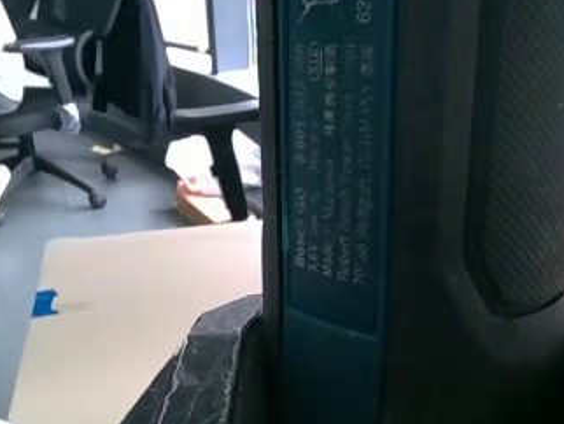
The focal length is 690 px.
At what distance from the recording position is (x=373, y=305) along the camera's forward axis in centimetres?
6.8

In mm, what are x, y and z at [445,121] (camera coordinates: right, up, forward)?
(15, 8, 62)

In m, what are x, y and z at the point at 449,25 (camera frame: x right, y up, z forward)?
(0.015, 0.017, 0.060)

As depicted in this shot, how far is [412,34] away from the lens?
0.06 m

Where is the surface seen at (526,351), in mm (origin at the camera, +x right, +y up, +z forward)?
(26, -15, 70)

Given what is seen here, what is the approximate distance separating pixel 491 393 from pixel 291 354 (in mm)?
22

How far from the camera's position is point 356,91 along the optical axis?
0.06 m

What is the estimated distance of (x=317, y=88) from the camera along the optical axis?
0.07 m

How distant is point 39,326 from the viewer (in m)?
0.54

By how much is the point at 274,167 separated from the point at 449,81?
0.02 m

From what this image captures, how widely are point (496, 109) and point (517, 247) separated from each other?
14mm

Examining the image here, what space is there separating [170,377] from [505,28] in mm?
48

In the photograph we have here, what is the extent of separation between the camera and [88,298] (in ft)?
1.91

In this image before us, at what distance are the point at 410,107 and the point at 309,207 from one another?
0.01m

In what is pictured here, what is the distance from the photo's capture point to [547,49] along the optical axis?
0.06 meters

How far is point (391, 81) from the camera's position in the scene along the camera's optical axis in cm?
6.2

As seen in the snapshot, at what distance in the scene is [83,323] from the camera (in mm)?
548
